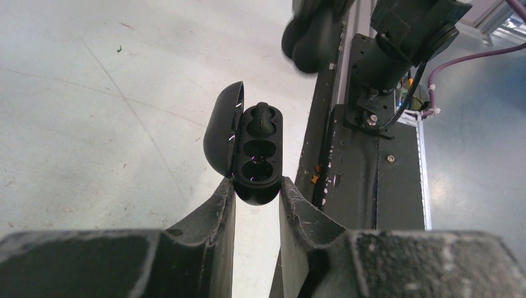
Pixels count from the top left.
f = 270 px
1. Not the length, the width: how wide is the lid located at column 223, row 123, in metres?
0.014 metres
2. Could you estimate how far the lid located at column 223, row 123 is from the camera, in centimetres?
12.7 centimetres
